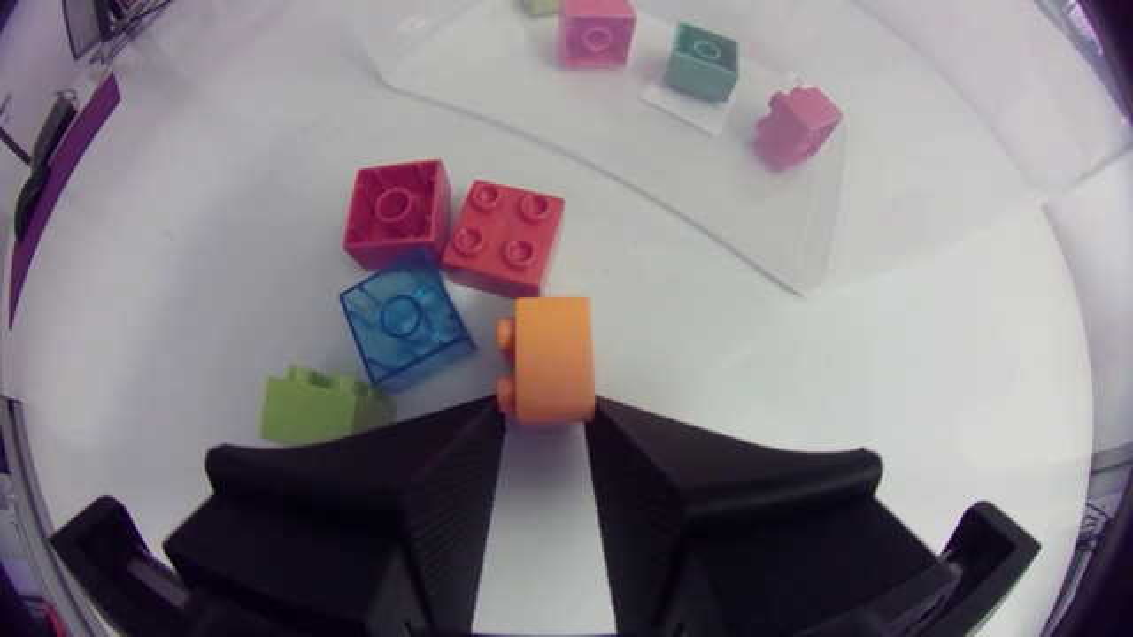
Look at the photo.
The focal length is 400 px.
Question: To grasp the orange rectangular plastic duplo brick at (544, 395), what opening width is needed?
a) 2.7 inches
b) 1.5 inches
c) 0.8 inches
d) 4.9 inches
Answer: c

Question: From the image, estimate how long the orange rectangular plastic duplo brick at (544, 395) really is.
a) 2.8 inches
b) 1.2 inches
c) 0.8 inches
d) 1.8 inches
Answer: b

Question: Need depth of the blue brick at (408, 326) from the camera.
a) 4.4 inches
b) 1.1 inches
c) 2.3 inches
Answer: a

